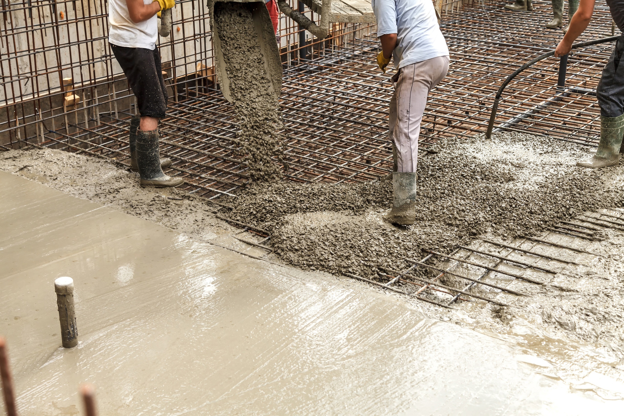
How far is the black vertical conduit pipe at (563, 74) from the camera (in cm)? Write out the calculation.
Edge pixels: (564, 54), (560, 89)
True size: about 33.0 cm
Size in pixels = sqrt((564 - 560)^2 + (89 - 54)^2) = 35 px
Focal length: about 600 px
Depth = focal length * true size / size in pixels = 600 * 33.0 / 35 = 565.7 cm
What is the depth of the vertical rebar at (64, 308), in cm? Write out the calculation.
Edge pixels: (63, 276), (69, 347)
True size: about 26.1 cm
Size in pixels = sqrt((69 - 63)^2 + (347 - 276)^2) = 71 px
Depth = focal length * true size / size in pixels = 600 * 26.1 / 71 = 220.6 cm
